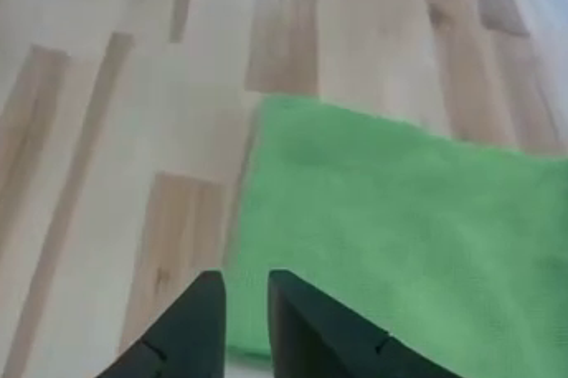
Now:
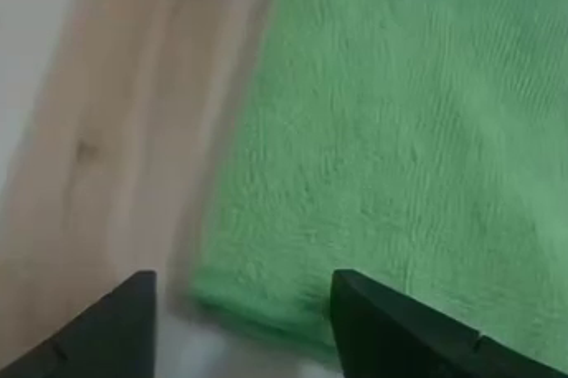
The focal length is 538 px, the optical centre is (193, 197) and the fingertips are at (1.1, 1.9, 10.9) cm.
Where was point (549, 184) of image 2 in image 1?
[402, 269]
